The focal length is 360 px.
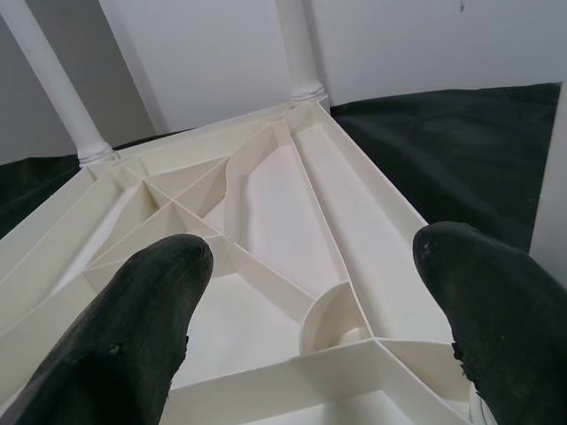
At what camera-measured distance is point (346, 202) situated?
0.933 ft

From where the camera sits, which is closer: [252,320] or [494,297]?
[494,297]

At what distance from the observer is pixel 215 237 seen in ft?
0.807

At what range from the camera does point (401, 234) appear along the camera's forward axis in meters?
0.225

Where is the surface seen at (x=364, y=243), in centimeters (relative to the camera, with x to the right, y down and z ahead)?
(5.2, 2.3, 23.3)

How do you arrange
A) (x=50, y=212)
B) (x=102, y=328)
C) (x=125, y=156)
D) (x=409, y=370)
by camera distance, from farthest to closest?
(x=125, y=156)
(x=50, y=212)
(x=409, y=370)
(x=102, y=328)

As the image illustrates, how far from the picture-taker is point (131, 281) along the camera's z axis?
7.0cm

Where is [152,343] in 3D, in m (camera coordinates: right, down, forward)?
(-0.025, 0.026, 0.068)

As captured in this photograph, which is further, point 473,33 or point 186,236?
point 473,33

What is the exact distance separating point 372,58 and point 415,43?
0.183ft

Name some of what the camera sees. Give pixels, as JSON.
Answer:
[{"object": "ribbed underside", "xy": [266, 203]}]

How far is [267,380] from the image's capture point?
5.82 inches

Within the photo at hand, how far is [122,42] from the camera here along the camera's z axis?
2.105 feet

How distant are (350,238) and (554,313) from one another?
180mm

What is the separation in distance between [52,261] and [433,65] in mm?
478

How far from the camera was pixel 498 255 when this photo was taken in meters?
0.071

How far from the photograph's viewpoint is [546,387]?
0.198 ft
